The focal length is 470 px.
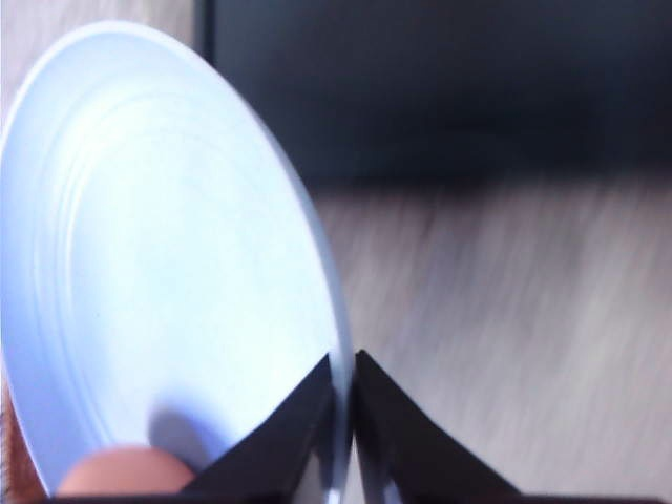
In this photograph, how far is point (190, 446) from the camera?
17.0cm

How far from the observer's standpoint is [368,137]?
0.209 m

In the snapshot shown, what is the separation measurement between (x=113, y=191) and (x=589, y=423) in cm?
18.9

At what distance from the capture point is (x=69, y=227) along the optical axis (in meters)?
0.199

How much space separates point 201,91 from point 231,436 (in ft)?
0.352

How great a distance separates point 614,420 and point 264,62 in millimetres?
223

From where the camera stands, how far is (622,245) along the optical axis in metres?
0.154

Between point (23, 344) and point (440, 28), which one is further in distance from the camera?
point (23, 344)

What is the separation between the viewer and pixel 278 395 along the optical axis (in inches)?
5.44

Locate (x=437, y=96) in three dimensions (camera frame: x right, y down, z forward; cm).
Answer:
(3.6, -6.1, 18.7)

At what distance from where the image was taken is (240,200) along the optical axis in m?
0.139

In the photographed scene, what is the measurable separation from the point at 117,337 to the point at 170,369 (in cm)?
3.6

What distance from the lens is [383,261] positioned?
0.214m

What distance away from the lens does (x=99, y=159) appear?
178mm

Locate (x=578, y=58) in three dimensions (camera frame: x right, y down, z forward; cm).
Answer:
(7.6, -6.3, 15.5)

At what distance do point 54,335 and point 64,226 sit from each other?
0.050 meters

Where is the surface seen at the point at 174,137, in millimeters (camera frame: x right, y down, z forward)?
(-54, -36, 151)

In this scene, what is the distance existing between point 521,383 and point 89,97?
0.183m

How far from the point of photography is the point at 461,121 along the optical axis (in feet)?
0.593

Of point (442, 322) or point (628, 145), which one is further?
point (442, 322)

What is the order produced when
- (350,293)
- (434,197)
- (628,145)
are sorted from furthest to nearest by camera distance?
(350,293) → (434,197) → (628,145)

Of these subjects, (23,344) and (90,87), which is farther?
(23,344)

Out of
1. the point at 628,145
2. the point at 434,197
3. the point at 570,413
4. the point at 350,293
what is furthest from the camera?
the point at 350,293
